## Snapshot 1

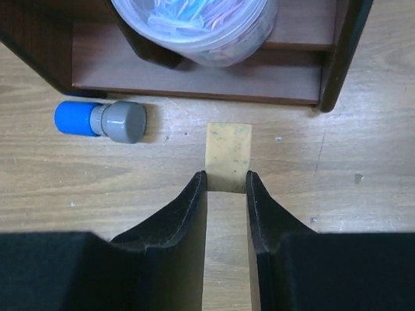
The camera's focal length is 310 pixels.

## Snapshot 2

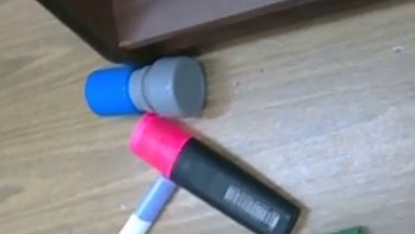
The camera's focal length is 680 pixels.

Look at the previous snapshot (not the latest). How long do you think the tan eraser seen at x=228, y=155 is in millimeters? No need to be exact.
Approximately 33 mm.
